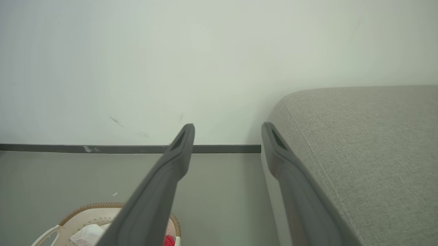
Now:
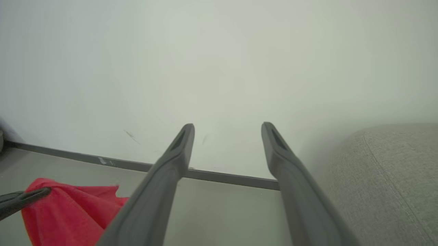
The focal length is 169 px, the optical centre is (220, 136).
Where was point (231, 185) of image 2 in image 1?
[206, 155]
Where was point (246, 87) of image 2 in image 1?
[210, 73]
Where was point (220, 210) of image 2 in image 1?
[199, 174]
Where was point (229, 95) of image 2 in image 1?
[198, 79]
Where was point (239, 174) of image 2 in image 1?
[212, 144]
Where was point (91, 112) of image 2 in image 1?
[74, 102]
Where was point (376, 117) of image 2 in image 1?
[300, 89]
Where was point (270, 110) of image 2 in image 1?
[229, 90]
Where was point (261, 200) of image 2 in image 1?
[231, 163]
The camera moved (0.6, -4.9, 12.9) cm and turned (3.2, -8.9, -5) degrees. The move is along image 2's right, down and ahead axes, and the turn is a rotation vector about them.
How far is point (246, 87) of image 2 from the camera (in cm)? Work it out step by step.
In image 1: (210, 73)
Lens distortion: small
Without the rotation = (210, 73) rotated by (-3.2, 8.9, 5) degrees = (241, 84)
Shift in x = 241 - 246 = -5 px, too small to triangulate
Depth ≈ 37.1 cm
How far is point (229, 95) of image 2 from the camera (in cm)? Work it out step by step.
In image 1: (198, 79)
Lens distortion: small
Without the rotation = (198, 79) rotated by (-3.2, 8.9, 5) degrees = (229, 89)
Shift in y = 89 - 95 = -6 px, too small to triangulate
Depth ≈ 39.1 cm
